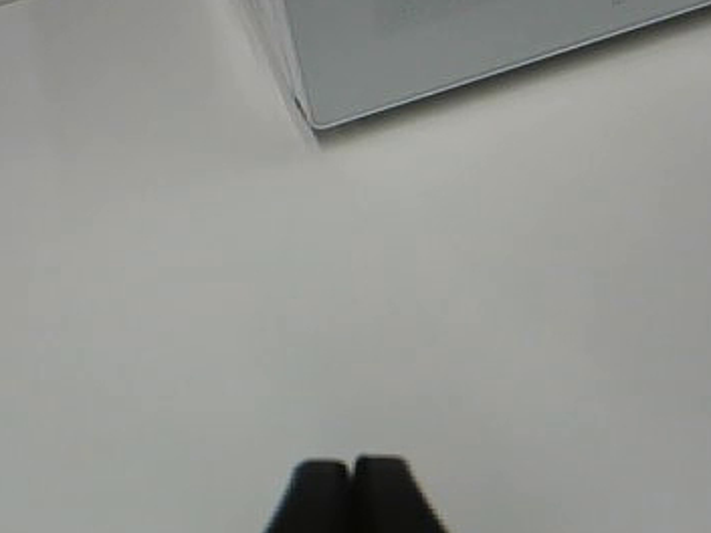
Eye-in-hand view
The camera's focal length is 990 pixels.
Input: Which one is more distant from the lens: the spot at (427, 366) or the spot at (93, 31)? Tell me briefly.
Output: the spot at (93, 31)
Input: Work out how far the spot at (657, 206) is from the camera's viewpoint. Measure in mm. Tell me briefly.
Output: About 489mm from the camera.
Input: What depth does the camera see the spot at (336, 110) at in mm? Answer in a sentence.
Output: That's 535mm.
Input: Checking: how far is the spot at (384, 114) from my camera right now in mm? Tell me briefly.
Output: Estimated at 566mm.
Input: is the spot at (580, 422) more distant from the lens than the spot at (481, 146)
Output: no
